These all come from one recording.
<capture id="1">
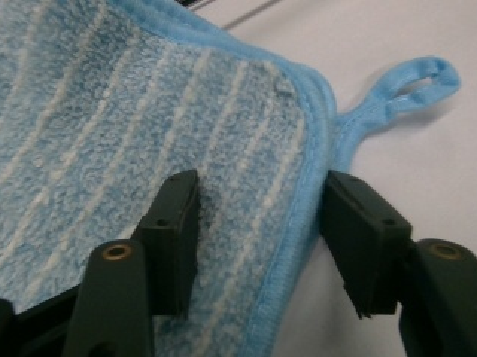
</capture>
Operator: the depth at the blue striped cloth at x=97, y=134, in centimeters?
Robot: 9.7cm
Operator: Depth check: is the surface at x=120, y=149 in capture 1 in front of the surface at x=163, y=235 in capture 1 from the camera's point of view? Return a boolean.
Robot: False
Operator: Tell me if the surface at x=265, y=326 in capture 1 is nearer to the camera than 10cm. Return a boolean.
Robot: True
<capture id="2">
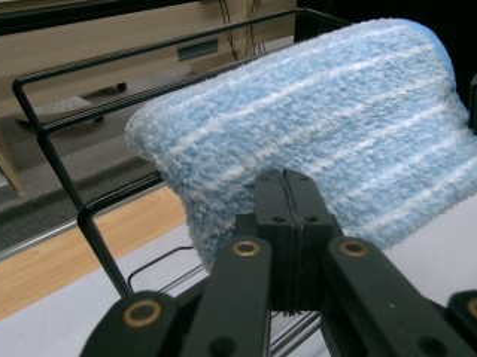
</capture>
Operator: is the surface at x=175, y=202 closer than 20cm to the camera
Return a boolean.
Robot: False
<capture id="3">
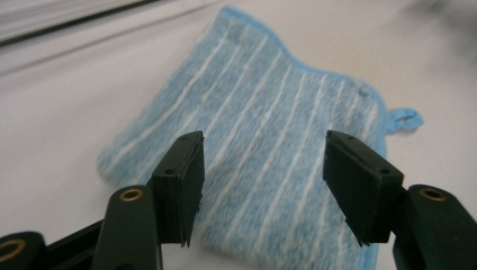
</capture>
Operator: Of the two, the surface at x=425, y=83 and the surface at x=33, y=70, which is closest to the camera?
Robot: The surface at x=33, y=70
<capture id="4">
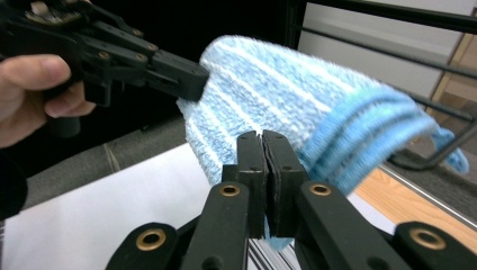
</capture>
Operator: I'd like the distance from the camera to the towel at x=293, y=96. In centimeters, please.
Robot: 13.7cm
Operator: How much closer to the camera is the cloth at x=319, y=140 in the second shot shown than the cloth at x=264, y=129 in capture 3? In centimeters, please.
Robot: 6.5cm
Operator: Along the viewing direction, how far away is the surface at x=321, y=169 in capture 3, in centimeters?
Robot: 17.2cm
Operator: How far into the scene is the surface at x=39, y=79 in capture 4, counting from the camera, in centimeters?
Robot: 14.3cm
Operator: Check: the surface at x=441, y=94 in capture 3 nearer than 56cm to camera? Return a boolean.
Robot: True
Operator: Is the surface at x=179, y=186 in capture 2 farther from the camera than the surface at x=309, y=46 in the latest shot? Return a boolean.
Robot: False
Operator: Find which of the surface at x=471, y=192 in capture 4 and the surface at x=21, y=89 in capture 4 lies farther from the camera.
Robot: The surface at x=471, y=192 in capture 4
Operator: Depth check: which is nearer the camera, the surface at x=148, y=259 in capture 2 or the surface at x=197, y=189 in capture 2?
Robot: The surface at x=197, y=189 in capture 2
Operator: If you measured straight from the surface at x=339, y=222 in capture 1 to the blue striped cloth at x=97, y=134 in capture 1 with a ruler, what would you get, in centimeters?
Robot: 7.4cm
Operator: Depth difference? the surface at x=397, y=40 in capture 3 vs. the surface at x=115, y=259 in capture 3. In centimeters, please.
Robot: 22.4cm
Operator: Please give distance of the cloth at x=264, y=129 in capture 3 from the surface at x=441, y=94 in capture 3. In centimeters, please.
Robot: 19.1cm
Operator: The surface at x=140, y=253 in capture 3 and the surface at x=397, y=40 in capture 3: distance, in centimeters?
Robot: 32.3cm
